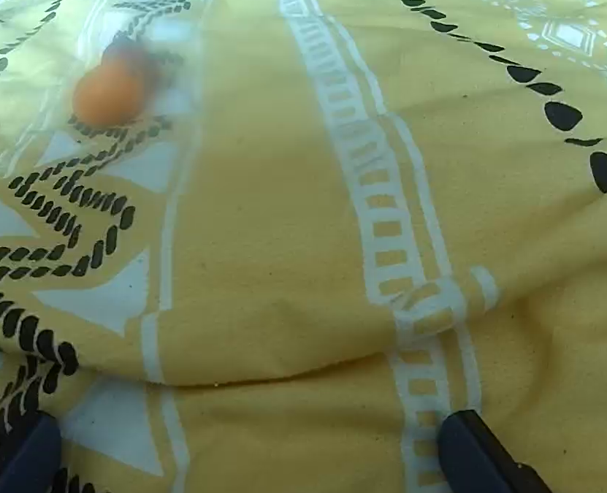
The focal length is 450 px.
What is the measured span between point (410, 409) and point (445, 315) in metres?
0.024

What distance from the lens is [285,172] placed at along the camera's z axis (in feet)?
0.512

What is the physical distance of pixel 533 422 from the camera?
98mm

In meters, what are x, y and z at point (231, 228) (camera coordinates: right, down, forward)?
(-0.022, -0.006, 0.136)

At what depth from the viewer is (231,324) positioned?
10.0 cm

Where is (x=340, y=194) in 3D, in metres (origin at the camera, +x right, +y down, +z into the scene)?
(0.012, -0.017, 0.144)

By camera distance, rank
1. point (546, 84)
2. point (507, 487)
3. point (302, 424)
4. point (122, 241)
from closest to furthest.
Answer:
1. point (507, 487)
2. point (302, 424)
3. point (122, 241)
4. point (546, 84)

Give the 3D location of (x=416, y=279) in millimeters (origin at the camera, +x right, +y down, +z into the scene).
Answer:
(31, 8, 119)

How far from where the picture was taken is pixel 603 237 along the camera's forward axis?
0.372 feet

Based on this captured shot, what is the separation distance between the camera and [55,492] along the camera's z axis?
8.2 cm

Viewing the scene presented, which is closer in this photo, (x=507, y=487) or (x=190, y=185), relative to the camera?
(x=507, y=487)

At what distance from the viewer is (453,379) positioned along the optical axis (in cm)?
10.7

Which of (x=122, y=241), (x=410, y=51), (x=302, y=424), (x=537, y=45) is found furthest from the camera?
(x=537, y=45)

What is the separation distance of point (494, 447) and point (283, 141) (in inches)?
5.10

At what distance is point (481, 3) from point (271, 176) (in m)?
0.252

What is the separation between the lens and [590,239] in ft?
0.371

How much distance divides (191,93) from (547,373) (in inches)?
7.66

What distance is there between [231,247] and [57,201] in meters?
0.082

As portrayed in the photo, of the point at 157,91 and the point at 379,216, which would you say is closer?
the point at 379,216

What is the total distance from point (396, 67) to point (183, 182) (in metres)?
0.111

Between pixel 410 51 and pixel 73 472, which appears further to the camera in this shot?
pixel 410 51

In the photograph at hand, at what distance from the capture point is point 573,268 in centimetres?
11.2

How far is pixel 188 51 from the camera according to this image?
0.235 meters
